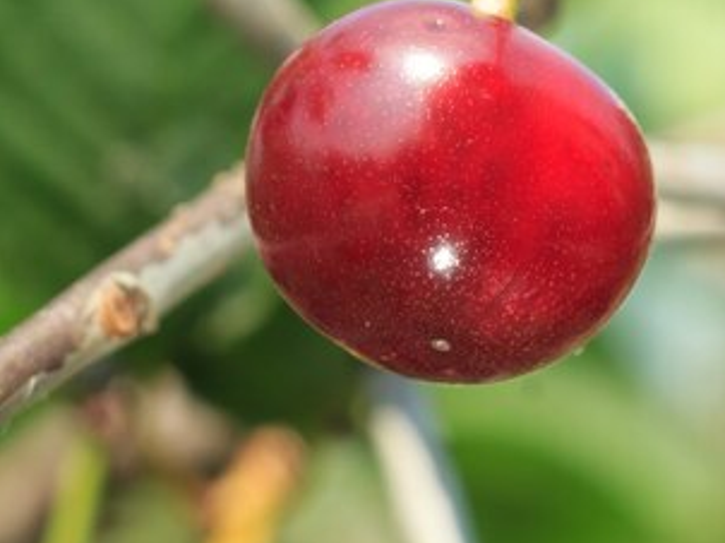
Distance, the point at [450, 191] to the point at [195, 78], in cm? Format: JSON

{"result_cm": 8.2}

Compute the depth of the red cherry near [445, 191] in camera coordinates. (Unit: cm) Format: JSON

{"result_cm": 17.6}

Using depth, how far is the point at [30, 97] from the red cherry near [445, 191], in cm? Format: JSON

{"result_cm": 8.4}

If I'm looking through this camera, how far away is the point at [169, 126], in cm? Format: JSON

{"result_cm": 25.6}

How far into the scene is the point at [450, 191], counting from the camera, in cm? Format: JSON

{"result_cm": 17.6}

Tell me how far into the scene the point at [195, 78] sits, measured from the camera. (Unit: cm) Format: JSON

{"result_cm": 25.6}

